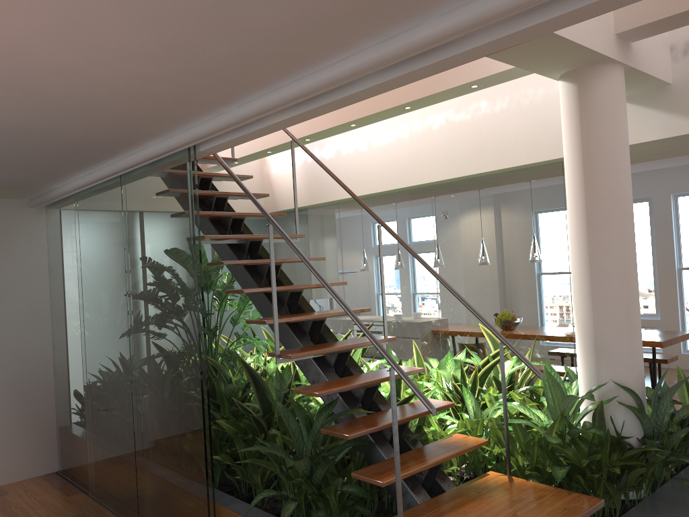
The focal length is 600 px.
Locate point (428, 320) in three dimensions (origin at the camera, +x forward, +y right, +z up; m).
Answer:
(5.18, 0.73, -0.53)

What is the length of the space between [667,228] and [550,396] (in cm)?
594

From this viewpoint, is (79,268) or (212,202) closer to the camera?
(212,202)

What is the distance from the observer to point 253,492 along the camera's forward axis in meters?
3.28

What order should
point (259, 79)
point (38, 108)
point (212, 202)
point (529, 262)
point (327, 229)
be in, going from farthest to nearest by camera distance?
point (327, 229)
point (529, 262)
point (212, 202)
point (38, 108)
point (259, 79)

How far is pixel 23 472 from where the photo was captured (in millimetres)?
4970

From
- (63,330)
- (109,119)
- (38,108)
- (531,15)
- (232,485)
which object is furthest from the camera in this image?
(63,330)

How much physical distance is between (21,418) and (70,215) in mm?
1786

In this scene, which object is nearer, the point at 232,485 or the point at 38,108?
the point at 38,108

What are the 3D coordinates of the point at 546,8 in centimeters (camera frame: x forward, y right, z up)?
(170, 57, 71)

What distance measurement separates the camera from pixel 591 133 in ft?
10.1

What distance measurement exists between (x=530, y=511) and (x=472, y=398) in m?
1.03

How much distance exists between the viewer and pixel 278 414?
12.3ft

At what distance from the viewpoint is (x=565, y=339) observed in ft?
13.9

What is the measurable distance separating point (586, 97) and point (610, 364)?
138cm

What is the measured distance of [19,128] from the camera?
9.20ft

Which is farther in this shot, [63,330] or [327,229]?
[327,229]

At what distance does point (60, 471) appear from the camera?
201 inches

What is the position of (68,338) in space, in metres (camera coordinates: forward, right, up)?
(4.84, -2.24, -0.65)

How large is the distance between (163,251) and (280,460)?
1.34m

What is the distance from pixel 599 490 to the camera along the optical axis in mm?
2675

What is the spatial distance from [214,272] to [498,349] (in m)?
2.25

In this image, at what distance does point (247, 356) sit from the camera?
19.2 feet
